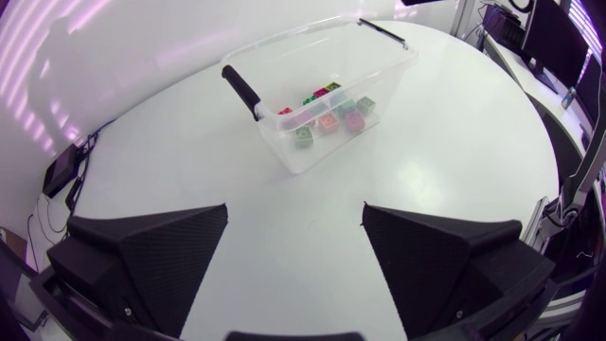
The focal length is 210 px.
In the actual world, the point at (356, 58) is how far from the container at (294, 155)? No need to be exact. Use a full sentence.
A straight line from the point at (356, 58) to the container at (294, 155) would be 27 cm long.
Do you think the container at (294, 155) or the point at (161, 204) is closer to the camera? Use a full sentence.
In the comparison between the container at (294, 155) and the point at (161, 204), the closer to the camera is the container at (294, 155).
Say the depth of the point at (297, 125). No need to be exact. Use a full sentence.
The range from the camera to the point at (297, 125) is 23 cm.
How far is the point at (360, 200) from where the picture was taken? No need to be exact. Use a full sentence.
From the lens, the point at (360, 200) is about 34 cm away.
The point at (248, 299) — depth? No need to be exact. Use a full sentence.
Seen from the camera, the point at (248, 299) lies at a depth of 27 cm.
